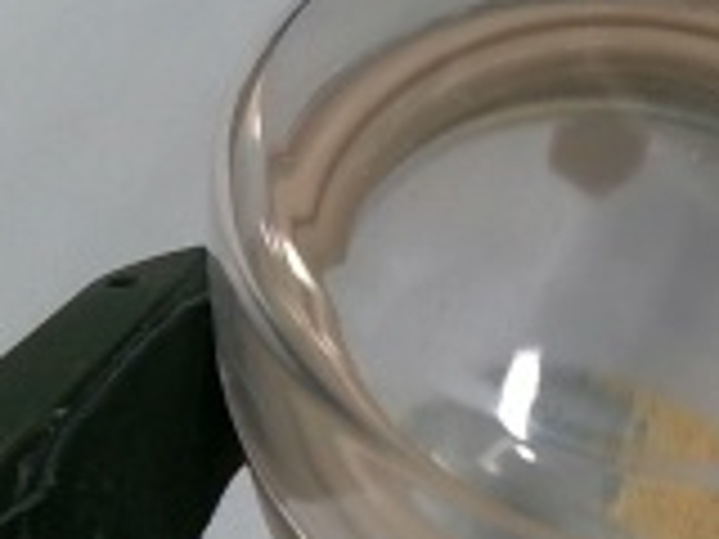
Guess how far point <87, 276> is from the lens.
20.2 centimeters
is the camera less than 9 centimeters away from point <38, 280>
no
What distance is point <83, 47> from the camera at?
23.6 centimeters
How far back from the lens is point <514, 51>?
9.7 centimeters
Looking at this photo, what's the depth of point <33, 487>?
7.0 centimeters
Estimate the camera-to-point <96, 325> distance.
8.5 centimeters
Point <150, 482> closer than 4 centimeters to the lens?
no
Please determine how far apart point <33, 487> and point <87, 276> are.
13.6 centimeters
